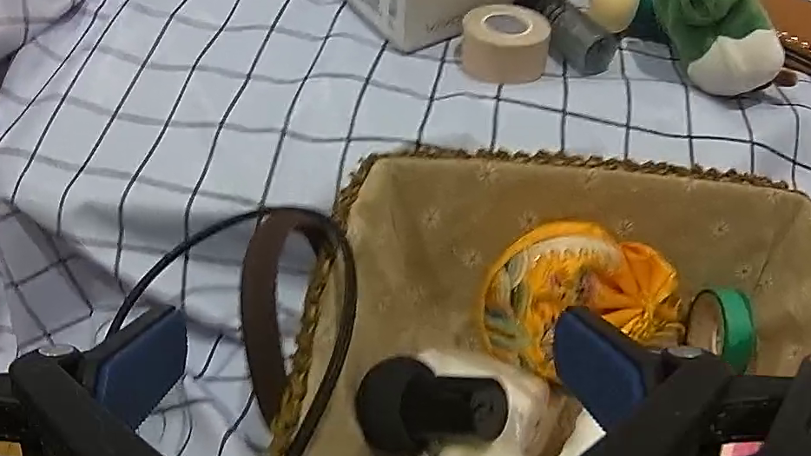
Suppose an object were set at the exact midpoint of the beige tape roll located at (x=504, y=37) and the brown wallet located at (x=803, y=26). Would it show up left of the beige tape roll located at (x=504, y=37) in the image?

no

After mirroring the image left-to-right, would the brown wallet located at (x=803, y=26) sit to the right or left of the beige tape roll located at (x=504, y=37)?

left

